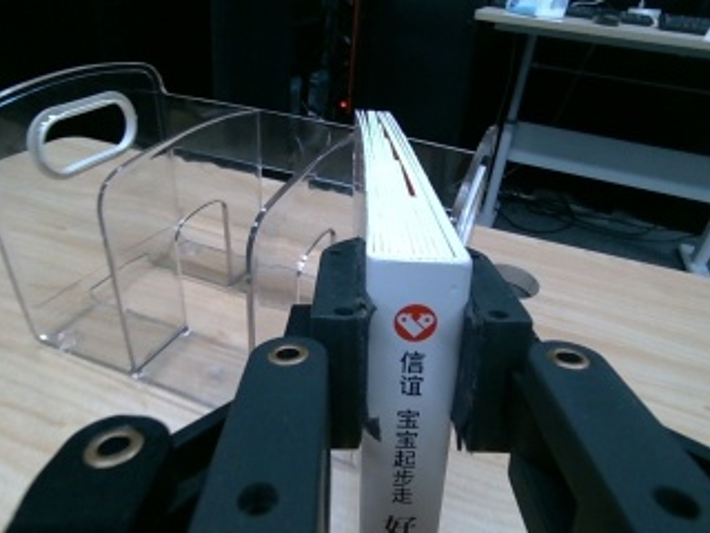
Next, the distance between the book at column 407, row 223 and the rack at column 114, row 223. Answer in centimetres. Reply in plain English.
About 18.8 centimeters.
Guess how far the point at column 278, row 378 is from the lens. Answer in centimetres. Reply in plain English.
Somewhere near 6.6 centimeters.
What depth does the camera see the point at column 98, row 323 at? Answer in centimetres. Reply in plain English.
It's about 32.0 centimeters away.
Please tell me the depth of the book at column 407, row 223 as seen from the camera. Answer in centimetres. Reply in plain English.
Depth: 9.1 centimeters.
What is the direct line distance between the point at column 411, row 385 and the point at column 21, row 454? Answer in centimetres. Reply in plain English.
My estimate is 24.6 centimeters.
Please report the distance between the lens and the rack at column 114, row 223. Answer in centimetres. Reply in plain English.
23.1 centimeters.
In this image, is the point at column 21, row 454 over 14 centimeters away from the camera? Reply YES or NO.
YES
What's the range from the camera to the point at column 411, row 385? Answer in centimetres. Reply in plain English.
8.5 centimeters.
